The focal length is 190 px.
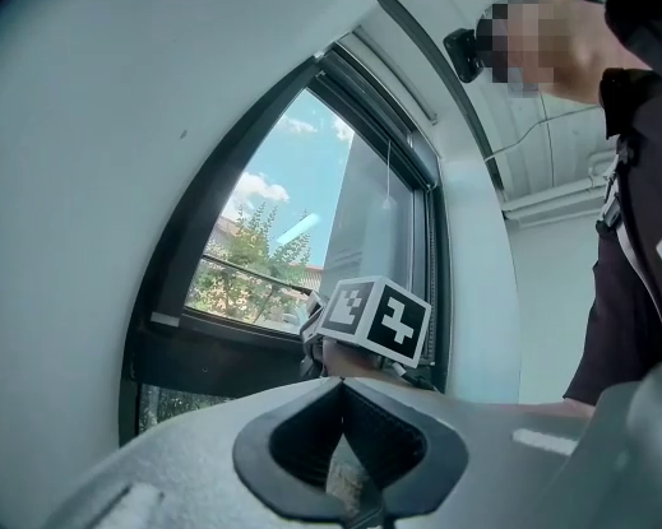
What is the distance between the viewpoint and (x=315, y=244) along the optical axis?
51.2 cm

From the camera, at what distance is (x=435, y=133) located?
1021 millimetres

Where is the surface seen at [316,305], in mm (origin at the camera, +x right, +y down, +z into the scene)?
(-19, 55, 255)

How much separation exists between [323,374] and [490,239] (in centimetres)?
74.9

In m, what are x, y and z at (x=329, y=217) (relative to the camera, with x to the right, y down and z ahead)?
(-0.004, -0.137, 0.555)

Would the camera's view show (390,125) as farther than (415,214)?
No

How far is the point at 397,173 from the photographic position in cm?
81.2

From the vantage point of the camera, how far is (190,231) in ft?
0.687

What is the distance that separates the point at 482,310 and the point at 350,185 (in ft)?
2.008

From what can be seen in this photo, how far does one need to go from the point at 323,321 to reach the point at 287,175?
1.373 feet

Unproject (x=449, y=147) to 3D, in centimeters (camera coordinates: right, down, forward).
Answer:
(64.7, -67.2, 89.5)

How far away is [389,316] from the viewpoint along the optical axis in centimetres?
15.3

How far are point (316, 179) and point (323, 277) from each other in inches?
11.17

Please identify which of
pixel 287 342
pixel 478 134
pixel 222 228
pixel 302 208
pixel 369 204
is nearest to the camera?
pixel 287 342

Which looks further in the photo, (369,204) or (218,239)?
(369,204)

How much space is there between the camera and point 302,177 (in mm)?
506

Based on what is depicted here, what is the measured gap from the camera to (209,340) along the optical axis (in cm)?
20.4

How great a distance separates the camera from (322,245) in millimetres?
525

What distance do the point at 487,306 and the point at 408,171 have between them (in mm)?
612

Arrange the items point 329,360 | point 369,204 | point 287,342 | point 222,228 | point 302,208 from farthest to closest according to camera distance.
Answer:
point 369,204, point 302,208, point 222,228, point 287,342, point 329,360

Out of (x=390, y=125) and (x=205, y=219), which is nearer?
(x=205, y=219)

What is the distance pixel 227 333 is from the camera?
0.719 ft

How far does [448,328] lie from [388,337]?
563 mm
